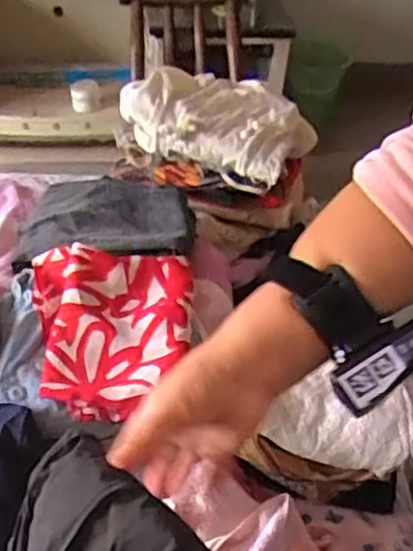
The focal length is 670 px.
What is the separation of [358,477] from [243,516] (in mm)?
157

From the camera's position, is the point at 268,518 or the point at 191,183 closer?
the point at 268,518

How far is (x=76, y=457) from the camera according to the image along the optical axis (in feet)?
1.334

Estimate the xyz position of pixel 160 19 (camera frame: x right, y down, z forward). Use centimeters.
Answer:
(-13.5, -70.5, 210.0)

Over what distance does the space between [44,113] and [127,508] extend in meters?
2.049

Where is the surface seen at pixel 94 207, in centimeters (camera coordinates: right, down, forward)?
(-15.6, -8.7, 95.9)

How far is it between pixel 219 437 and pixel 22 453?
270 mm

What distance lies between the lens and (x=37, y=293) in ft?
2.543

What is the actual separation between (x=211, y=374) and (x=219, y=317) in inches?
17.69

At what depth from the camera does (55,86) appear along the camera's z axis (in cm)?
252.8

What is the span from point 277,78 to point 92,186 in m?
1.456

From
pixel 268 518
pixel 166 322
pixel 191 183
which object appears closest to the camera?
pixel 268 518

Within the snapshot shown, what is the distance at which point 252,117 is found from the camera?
3.374 feet

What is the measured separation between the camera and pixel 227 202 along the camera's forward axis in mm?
1033

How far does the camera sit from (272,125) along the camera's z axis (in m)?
1.022

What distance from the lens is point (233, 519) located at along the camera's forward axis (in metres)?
0.620

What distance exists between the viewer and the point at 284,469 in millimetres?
704

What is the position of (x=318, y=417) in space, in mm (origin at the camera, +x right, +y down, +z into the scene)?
(119, 151, 700)

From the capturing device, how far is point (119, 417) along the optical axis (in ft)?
2.205

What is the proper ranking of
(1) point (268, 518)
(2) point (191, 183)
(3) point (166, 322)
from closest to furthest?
(1) point (268, 518), (3) point (166, 322), (2) point (191, 183)

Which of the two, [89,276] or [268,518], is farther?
[89,276]

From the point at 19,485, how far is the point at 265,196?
58.9cm
